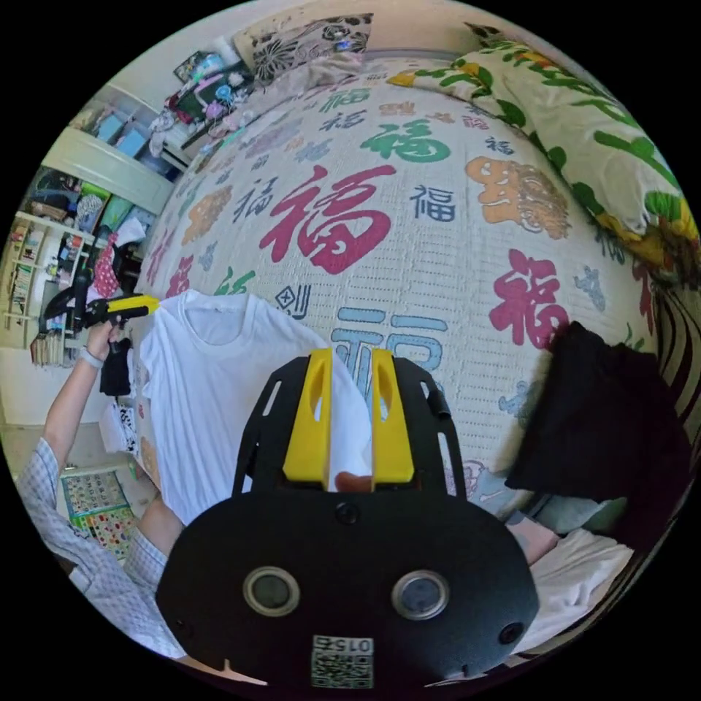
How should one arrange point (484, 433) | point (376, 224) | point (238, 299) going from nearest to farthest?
point (484, 433)
point (376, 224)
point (238, 299)

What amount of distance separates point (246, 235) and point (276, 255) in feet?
0.308

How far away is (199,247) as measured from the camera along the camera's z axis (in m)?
0.321

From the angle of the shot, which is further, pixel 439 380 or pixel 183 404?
pixel 183 404

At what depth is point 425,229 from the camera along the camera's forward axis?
19.7cm

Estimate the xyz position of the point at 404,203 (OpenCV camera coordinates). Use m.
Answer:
(0.065, -0.184, 0.205)

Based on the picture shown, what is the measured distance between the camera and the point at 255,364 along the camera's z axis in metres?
0.248

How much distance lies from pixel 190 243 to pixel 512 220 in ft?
1.942

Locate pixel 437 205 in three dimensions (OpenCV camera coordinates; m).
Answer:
(0.103, -0.180, 0.196)

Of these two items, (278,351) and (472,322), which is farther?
(278,351)

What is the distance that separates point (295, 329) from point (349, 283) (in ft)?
0.267

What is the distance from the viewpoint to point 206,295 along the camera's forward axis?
0.965ft

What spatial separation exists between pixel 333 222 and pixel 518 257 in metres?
0.226

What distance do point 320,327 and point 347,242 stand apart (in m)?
0.105

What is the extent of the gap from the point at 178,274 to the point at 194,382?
10.32 inches

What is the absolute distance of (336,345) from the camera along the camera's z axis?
21.7 centimetres

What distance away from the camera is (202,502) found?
287 millimetres

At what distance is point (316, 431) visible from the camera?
0.236 ft

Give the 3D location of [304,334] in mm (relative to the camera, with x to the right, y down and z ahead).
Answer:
(-54, -23, 229)

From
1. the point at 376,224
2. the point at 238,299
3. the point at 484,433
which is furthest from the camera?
the point at 238,299

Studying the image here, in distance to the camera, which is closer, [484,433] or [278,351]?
[484,433]

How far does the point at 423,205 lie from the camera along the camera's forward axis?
0.199 meters

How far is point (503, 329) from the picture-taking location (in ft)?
0.567
